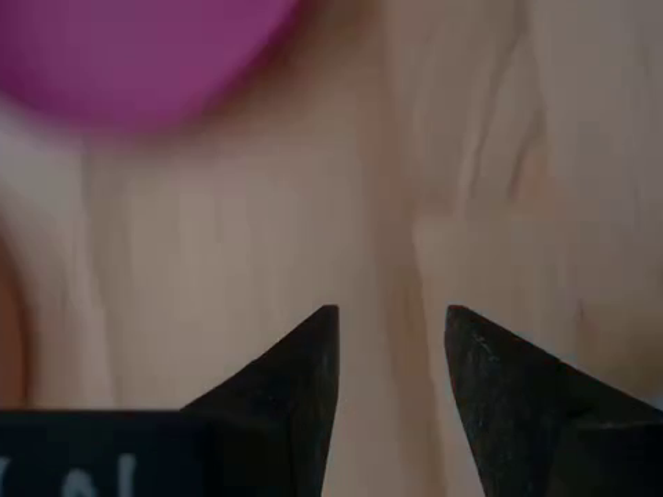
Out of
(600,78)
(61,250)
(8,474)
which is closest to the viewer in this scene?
(8,474)

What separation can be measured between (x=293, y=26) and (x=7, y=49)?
0.14 metres

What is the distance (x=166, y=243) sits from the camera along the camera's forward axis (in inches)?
7.05

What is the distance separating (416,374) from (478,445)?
6.2 centimetres

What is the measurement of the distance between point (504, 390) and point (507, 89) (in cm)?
10.0

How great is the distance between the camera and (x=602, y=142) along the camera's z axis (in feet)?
0.42

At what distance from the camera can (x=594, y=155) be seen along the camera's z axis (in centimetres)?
12.8

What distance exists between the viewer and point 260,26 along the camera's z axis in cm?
16.3

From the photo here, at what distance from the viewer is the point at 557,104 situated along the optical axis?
13.1cm

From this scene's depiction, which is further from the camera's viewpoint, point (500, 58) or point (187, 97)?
point (187, 97)

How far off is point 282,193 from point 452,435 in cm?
10.1

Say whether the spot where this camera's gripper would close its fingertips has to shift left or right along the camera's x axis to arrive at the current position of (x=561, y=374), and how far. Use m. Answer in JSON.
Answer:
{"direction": "right", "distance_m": 0.019}

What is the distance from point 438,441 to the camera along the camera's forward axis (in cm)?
14.4

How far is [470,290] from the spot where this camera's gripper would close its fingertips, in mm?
42

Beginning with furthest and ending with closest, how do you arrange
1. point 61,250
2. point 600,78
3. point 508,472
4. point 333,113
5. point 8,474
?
point 61,250
point 333,113
point 600,78
point 508,472
point 8,474

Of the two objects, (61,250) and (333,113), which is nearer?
(333,113)

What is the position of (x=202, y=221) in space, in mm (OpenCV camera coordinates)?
(-49, -10, 173)

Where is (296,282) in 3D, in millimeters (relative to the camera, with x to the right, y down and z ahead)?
(-12, 12, 161)

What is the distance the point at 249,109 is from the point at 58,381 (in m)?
0.14

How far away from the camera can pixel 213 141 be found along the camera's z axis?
0.561 feet

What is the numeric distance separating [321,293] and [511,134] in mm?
81

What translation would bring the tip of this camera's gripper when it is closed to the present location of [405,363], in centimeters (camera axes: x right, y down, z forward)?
(0.8, 1.8, 3.9)

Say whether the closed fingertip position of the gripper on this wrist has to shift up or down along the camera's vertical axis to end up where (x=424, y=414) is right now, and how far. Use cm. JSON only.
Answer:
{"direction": "down", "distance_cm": 3.5}

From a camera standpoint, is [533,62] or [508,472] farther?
[533,62]

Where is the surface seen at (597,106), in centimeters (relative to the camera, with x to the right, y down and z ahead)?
(7.9, -4.2, 12.7)

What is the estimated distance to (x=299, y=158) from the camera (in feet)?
0.52

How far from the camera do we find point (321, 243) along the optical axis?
0.16m
